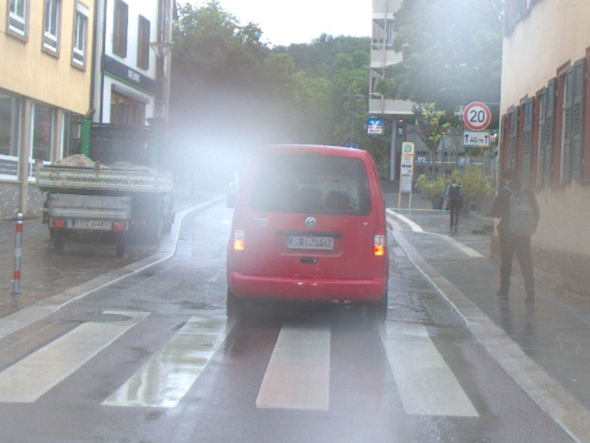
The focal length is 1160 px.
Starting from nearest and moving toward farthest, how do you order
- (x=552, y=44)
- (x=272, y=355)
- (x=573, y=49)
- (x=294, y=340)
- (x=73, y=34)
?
(x=272, y=355) < (x=294, y=340) < (x=573, y=49) < (x=552, y=44) < (x=73, y=34)

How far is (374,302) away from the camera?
11.8 meters

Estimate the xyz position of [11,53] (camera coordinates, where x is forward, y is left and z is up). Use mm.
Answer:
(29097, 7009, 3970)

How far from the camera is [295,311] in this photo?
11.6 metres

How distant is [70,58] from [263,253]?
2425 centimetres

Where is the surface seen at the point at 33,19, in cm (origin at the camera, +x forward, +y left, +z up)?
(3067, 684, 506)

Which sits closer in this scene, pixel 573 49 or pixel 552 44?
pixel 573 49

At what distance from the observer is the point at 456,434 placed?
25.0 m

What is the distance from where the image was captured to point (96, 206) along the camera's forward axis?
19208mm

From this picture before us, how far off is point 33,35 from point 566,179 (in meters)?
17.9

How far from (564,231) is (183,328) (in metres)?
6.79

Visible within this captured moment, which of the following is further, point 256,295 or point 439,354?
point 256,295

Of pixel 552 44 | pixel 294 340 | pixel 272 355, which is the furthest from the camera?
pixel 552 44

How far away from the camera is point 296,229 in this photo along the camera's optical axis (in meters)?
11.6

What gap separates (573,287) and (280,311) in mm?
5280

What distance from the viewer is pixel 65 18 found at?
33.7m

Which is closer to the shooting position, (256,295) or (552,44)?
(256,295)

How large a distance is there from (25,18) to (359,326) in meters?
20.7

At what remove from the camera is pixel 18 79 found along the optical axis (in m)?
29.6

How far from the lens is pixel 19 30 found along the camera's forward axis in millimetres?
29496

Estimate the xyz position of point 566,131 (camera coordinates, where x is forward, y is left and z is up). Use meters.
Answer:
(17.11, -4.06, 1.29)

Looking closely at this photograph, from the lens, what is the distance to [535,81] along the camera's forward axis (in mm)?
19843

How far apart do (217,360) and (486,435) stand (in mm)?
16415
